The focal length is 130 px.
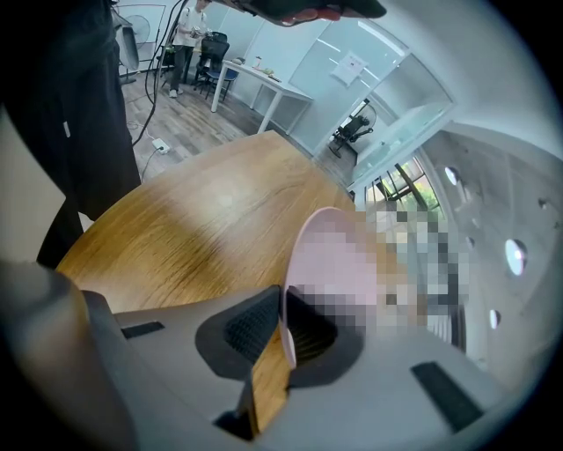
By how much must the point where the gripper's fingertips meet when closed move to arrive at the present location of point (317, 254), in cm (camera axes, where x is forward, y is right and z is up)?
(4.9, 4.7, 1.7)

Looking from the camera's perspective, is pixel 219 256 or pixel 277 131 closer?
pixel 219 256

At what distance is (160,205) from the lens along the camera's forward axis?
133 mm

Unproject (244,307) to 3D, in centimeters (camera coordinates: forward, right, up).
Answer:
(7.3, -2.4, -5.2)

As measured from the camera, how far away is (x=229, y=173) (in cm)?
20.6

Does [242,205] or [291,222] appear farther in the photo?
[291,222]

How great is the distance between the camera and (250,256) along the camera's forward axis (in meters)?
0.166

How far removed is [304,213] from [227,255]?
157 millimetres

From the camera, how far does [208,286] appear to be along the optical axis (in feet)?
0.418

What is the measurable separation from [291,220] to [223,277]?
0.138 metres

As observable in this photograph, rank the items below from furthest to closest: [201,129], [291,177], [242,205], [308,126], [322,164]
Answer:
[322,164] → [308,126] → [201,129] → [291,177] → [242,205]

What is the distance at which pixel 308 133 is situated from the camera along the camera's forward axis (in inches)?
79.45

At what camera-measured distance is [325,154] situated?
102.47 inches

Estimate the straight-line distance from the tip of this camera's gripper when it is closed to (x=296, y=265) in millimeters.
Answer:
39

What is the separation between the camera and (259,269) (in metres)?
0.164

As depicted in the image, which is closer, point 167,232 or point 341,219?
point 167,232

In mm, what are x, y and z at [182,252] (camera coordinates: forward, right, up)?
(128, -114, -32)

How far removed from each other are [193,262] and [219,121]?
2100 millimetres

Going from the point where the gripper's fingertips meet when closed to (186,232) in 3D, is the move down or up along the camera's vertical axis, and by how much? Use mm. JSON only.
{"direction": "up", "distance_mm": 43}

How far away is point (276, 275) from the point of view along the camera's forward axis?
0.172m

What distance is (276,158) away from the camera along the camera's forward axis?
0.947ft

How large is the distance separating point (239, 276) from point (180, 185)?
0.489 feet

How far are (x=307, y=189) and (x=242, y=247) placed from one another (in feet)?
0.636

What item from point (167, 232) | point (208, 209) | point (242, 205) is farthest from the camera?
point (242, 205)

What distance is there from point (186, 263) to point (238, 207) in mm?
102

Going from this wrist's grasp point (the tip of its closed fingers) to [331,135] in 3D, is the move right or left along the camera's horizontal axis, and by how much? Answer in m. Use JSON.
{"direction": "right", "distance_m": 0.786}

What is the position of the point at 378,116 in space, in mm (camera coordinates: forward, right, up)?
(2828, 2849, 3210)
